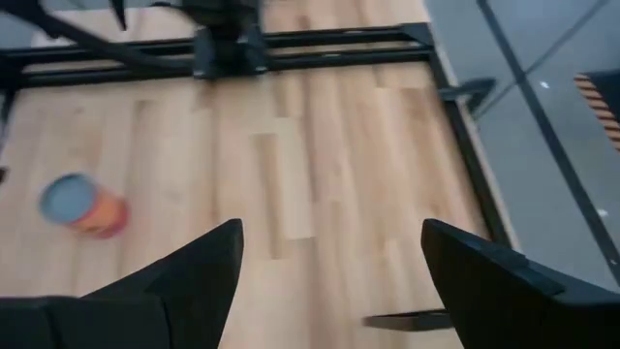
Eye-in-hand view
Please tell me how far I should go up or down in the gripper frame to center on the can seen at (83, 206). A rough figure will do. 4 in down
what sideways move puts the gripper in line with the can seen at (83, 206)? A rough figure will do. 11 in to the left
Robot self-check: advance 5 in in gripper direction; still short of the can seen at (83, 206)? yes
